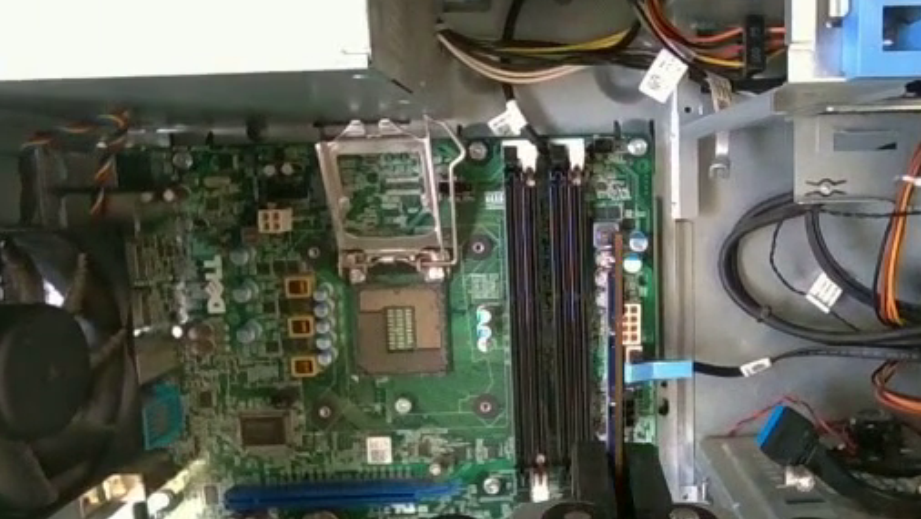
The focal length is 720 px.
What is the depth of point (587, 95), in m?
0.333
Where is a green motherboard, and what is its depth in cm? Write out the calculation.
Pixel: (355, 401)
Opposite edges: (154, 388), (656, 335)
Apparent size = √((656 - 154)² + (388 - 335)²) = 505 px
True size ≈ 23.1 cm
Distance = focal length · true size / apparent size = 720 · 23.1 / 505 = 32.9 cm
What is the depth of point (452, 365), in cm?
33.6
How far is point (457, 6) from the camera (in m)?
0.326
